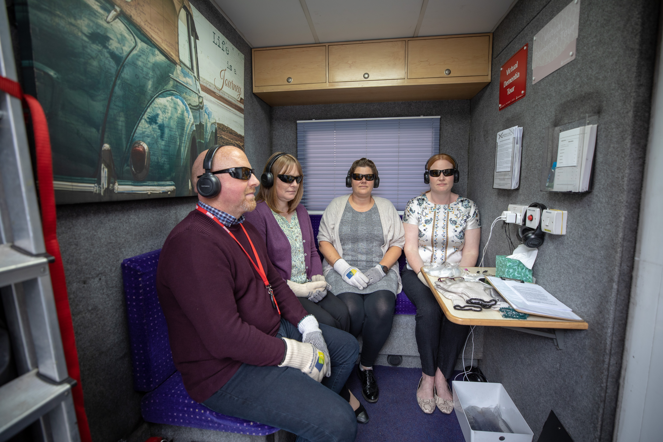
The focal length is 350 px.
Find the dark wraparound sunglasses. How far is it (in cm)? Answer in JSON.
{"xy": [236, 172], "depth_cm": 103.2}
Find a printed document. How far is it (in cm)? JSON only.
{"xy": [508, 158], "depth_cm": 147.1}
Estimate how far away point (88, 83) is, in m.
0.91
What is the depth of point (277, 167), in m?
1.48
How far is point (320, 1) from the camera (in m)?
1.49
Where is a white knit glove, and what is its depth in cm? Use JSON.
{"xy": [314, 337], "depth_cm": 112.5}
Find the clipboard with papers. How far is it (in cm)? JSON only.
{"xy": [532, 299], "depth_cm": 109.1}
